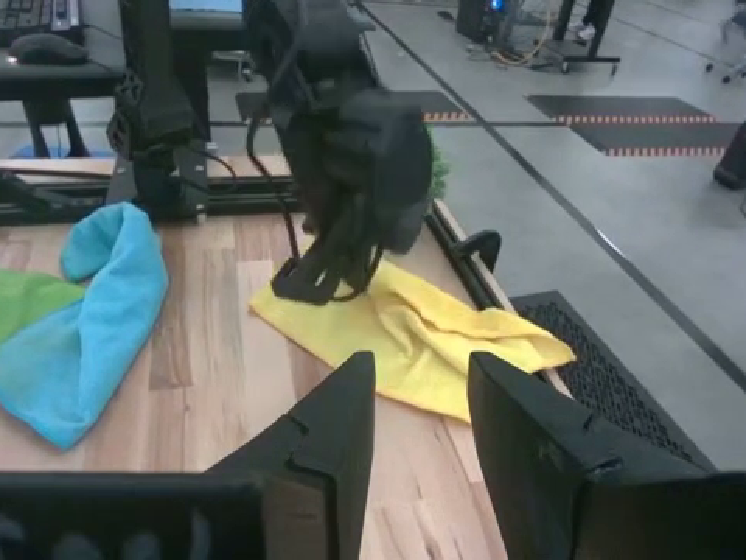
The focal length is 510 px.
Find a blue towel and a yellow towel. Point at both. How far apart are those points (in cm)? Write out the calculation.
Blue towel: pixel (52, 374), depth ~ 44.6 cm
Yellow towel: pixel (404, 321), depth ~ 53.7 cm
Difference across the image ~ 32.2 cm
Depth difference = 53.7 - 44.6 = 9.1 cm
Distance = sqrt(difference across the image**2 + depth difference**2) = sqrt(32.2**2 + 9.1**2) = 33.5 cm
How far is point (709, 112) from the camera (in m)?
3.976
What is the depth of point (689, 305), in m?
2.060
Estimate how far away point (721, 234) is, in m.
2.557
